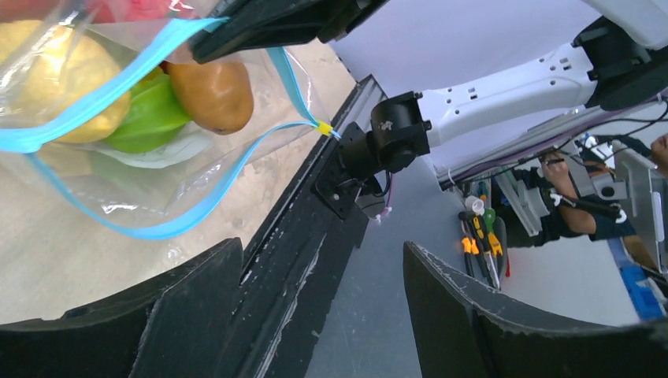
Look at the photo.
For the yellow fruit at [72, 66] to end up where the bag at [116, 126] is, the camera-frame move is 0.3 cm right, 3.0 cm down and 3.7 cm forward.
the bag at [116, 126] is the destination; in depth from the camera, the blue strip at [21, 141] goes farther
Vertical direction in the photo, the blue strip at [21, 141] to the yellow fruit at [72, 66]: up.
